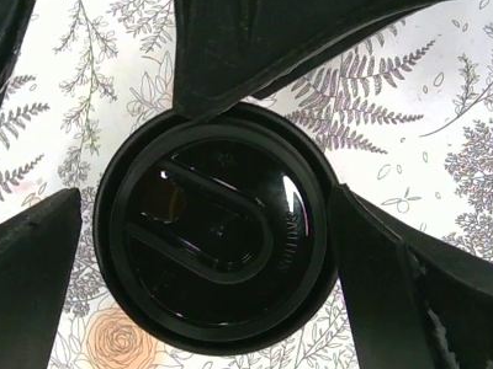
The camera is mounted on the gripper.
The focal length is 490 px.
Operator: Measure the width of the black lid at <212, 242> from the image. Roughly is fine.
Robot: ~8 centimetres
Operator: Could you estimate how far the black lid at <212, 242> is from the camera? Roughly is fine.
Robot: ~16 centimetres
